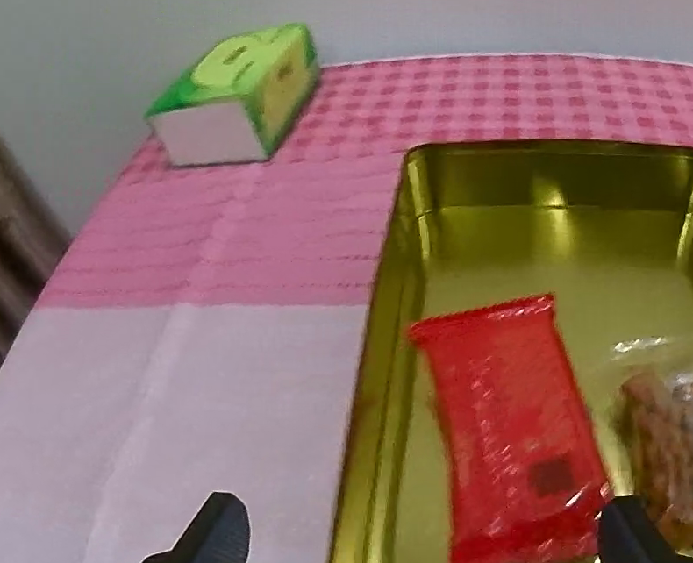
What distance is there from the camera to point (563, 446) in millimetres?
165

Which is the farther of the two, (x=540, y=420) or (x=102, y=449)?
(x=102, y=449)

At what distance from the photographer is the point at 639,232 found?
0.269m

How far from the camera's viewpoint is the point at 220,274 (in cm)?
33.0

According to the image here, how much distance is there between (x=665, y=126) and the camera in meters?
0.337

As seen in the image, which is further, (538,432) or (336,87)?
(336,87)

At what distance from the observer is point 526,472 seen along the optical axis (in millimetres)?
162

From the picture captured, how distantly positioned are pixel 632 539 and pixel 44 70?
0.741m

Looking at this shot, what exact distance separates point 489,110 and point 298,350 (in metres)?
0.241

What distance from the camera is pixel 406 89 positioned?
438mm

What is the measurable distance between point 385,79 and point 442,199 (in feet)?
0.672

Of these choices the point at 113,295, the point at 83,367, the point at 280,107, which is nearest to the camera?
the point at 83,367

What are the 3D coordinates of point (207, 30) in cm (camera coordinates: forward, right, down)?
(50.6, -15.0, -26.3)

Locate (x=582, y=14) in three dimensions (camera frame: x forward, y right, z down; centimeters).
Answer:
(40.5, 19.8, -24.6)

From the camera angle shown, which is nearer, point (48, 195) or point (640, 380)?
point (640, 380)

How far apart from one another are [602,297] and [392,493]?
0.141 meters

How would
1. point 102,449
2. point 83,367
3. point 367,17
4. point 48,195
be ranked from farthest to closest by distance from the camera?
point 48,195, point 367,17, point 83,367, point 102,449

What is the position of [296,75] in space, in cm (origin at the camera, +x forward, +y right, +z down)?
(43.4, -4.5, -17.5)

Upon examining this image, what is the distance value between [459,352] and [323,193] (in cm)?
18.8

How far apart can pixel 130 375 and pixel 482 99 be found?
1.059 ft

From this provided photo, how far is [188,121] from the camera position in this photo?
39.5 cm

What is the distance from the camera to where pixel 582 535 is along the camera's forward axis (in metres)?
0.144

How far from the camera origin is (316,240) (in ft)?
1.079
